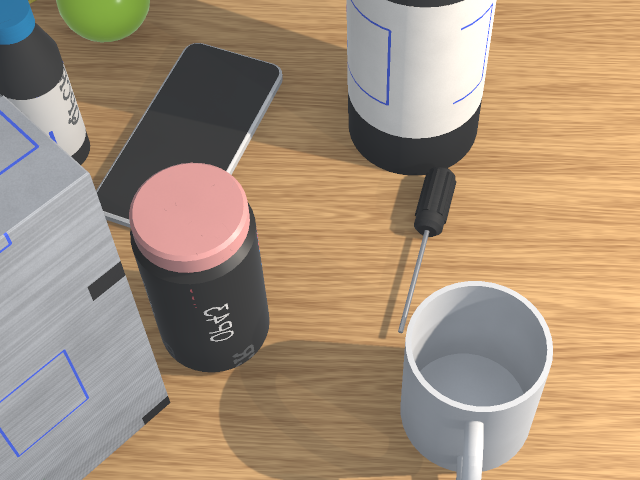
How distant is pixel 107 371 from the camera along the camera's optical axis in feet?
1.846

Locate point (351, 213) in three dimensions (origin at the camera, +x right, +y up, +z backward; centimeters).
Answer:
(2.0, 1.7, -71.0)

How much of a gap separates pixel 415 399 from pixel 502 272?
0.460 ft

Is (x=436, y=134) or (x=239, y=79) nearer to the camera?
(x=436, y=134)

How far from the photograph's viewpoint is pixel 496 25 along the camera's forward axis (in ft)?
2.607

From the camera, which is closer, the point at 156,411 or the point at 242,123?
the point at 156,411

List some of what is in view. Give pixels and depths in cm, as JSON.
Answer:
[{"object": "phone", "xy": [192, 121], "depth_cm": 74.5}]

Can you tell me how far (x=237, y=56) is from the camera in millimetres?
775

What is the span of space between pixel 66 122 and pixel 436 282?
0.839ft

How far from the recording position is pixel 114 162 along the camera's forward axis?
729 millimetres

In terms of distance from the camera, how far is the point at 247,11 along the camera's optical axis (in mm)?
810

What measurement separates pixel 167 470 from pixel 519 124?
32.9cm

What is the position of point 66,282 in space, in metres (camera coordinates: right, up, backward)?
(-0.112, -0.019, -0.486)

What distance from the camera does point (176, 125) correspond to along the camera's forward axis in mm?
743

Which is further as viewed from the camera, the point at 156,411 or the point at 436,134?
the point at 436,134

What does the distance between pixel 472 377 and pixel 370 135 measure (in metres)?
0.172

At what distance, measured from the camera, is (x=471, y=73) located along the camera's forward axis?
2.157 ft

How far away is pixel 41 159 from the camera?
1.488ft
